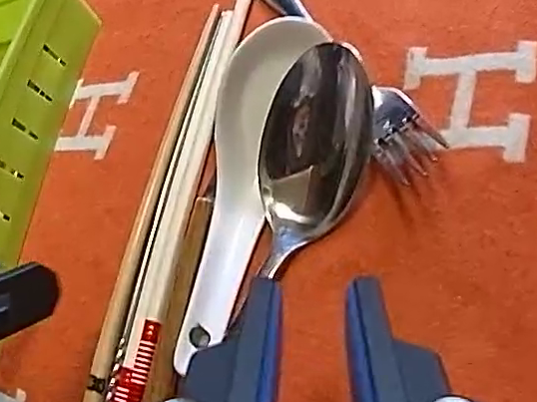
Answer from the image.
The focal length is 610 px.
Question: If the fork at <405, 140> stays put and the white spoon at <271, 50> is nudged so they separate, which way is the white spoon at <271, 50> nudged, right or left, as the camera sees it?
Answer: left

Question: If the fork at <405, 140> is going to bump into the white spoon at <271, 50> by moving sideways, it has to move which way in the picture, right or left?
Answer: left

